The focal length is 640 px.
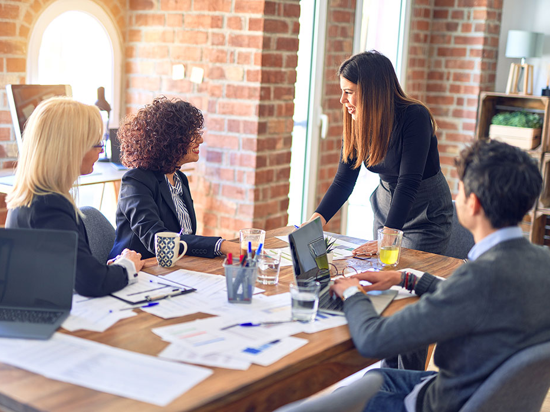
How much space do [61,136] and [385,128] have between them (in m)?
1.26

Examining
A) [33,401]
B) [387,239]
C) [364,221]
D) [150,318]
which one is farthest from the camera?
[364,221]

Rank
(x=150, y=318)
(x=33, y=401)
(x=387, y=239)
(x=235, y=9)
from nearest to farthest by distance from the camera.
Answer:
1. (x=33, y=401)
2. (x=150, y=318)
3. (x=387, y=239)
4. (x=235, y=9)

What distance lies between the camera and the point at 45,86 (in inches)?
122

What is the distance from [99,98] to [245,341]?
237cm

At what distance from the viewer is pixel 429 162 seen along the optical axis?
258 cm

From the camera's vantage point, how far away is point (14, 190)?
5.49 feet

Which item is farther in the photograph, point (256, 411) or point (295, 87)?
point (295, 87)

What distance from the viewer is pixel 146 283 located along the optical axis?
1.79m

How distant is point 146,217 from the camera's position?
6.85 ft

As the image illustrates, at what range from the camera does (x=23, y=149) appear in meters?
1.69

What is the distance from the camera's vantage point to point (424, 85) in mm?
5128

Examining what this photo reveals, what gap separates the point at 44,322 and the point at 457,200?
1.01 meters

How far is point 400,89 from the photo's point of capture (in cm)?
251

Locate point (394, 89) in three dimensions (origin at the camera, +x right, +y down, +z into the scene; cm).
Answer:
(46, -45, 247)

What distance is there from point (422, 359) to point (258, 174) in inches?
60.1

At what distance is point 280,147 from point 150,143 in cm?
149

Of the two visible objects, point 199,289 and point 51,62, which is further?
point 51,62

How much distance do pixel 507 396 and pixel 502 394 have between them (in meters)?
0.02

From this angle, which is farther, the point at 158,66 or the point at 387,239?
the point at 158,66

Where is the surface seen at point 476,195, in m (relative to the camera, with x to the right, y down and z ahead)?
(0.45, -0.02, 1.42)

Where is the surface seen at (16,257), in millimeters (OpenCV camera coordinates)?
(-610, 122, 1501)

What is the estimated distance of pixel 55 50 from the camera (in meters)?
3.49
